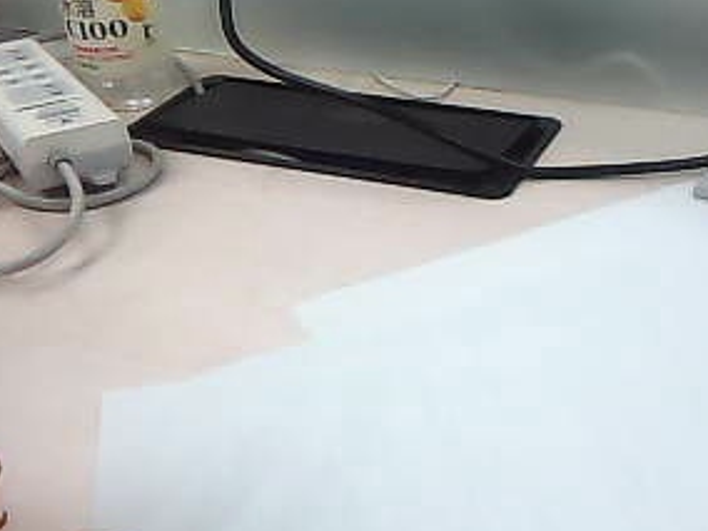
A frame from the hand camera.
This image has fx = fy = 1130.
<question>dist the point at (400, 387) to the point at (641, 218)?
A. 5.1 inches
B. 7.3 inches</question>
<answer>B</answer>
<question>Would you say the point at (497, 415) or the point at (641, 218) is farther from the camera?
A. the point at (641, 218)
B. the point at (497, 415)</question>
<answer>A</answer>
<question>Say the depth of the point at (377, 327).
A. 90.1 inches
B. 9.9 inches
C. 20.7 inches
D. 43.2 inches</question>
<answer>C</answer>
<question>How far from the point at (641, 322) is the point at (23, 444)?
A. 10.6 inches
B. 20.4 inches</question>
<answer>A</answer>
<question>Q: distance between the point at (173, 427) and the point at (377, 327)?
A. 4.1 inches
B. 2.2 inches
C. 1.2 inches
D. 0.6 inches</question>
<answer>A</answer>
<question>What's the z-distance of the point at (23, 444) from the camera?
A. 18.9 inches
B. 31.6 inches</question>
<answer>A</answer>
